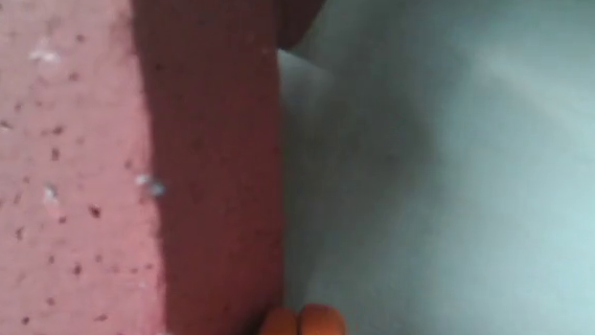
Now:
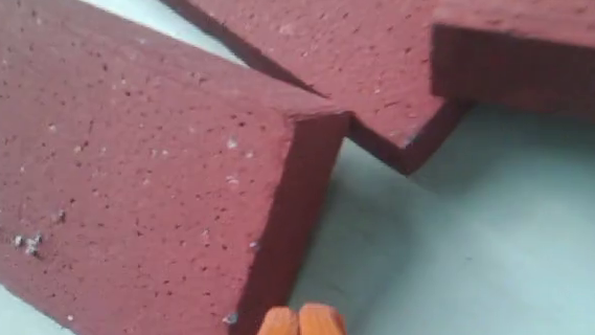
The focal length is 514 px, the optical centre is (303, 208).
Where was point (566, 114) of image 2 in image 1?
out of view
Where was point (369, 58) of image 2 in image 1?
out of view
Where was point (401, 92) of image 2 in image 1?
out of view
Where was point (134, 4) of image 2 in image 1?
out of view
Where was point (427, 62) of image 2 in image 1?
out of view
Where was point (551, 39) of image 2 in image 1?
out of view
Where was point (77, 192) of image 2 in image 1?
out of view
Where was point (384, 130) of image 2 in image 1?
out of view
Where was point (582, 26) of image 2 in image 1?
out of view
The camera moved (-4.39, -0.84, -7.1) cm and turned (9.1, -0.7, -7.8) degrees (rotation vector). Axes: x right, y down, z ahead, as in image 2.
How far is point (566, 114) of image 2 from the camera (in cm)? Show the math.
Same point in image 1: out of view, so can't triangulate
Depth by eye ~ 16.9 cm
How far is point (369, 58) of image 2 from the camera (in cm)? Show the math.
Same point in image 1: out of view, so can't triangulate
Depth by eye ~ 19.6 cm
